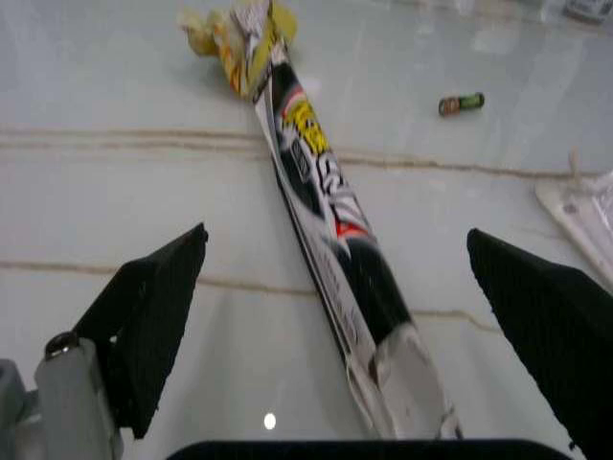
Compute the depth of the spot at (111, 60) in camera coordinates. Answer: Roughly 239 millimetres
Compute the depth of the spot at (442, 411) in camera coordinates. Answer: Roughly 94 millimetres
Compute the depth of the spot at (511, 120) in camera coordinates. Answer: Roughly 255 millimetres
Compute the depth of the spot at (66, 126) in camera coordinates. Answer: Roughly 186 millimetres
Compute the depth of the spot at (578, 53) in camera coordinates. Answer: Roughly 375 millimetres
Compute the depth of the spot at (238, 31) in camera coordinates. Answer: Roughly 211 millimetres
